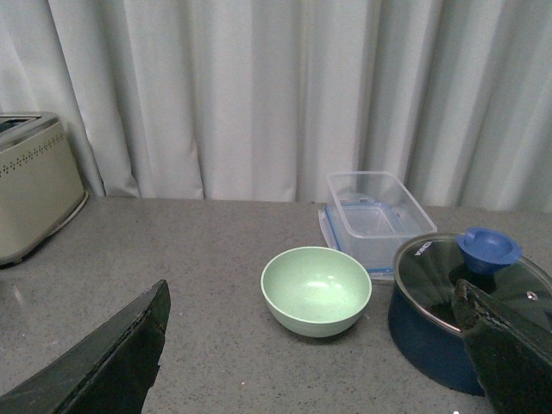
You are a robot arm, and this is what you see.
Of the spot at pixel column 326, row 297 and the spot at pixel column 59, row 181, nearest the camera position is the spot at pixel column 326, row 297.
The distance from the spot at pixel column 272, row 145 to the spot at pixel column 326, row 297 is 31.1 centimeters.
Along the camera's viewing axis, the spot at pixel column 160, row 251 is 57.3 centimeters out.
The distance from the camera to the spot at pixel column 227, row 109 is 61.5 centimeters.
